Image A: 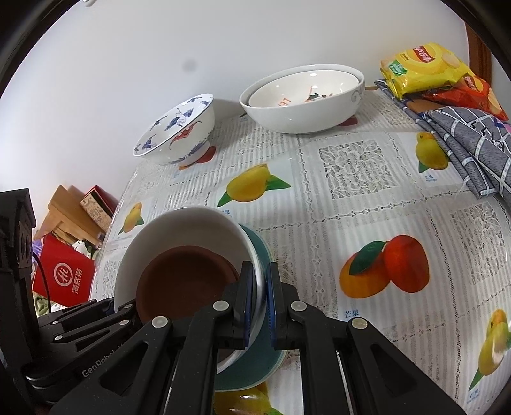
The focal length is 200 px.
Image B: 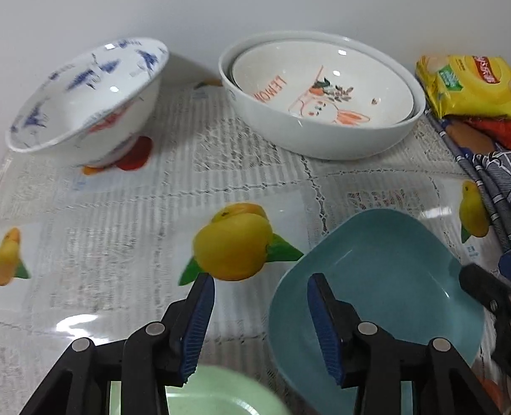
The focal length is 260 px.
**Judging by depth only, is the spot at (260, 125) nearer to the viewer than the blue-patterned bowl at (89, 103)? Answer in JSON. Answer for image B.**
{"result": true}

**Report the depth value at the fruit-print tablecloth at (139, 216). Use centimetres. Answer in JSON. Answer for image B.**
{"result_cm": 19.9}

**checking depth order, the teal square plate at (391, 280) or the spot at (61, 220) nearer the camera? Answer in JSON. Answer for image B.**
{"result": "teal square plate at (391, 280)"}

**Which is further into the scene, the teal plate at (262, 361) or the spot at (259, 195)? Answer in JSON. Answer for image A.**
{"result": "spot at (259, 195)"}

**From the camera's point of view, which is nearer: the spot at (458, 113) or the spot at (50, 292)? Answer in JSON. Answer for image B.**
{"result": "spot at (50, 292)"}

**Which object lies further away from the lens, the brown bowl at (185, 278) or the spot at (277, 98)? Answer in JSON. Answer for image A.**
{"result": "spot at (277, 98)"}

